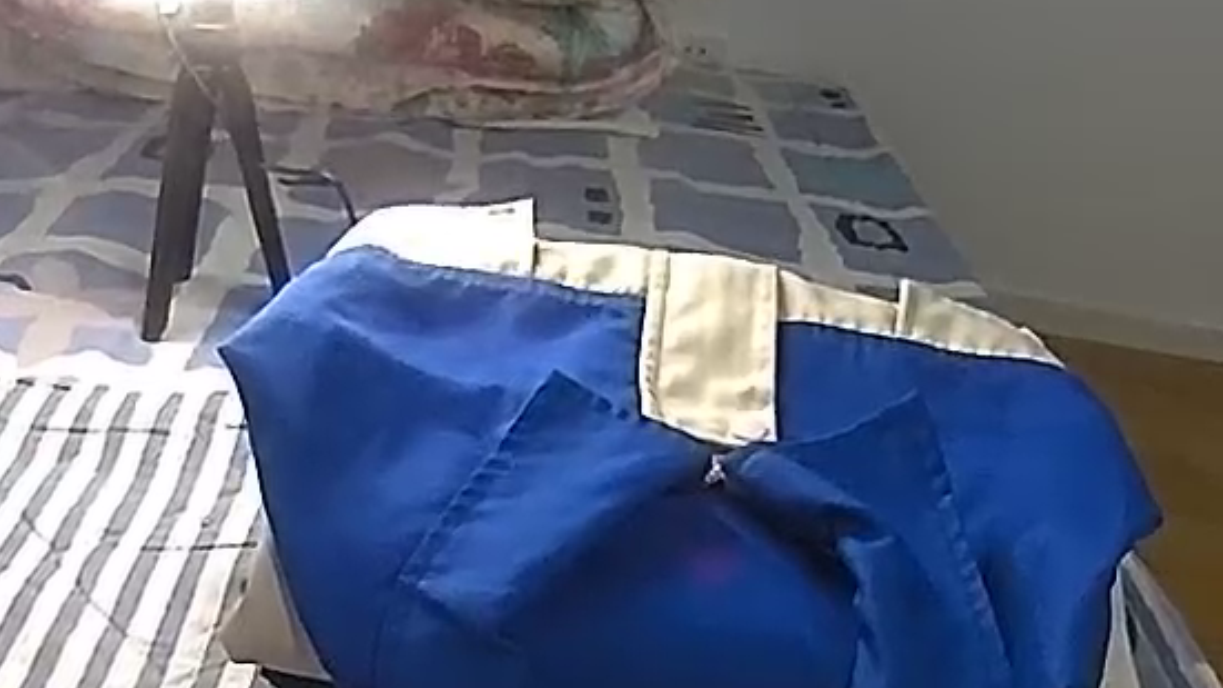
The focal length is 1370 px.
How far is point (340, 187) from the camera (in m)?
1.00
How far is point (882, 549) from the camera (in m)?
0.44
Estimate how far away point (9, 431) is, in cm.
61.1
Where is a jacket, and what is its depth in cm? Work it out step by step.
Position in the image: (680, 618)
Edges: (263, 502), (1122, 667)
Span in pixels = √((1122 − 263)² + (667 − 502)²) = 875 px
True span ≈ 29.0 cm
Depth = focal length × true span / span in pixels = 1370 × 29.0 / 875 = 45.4 cm
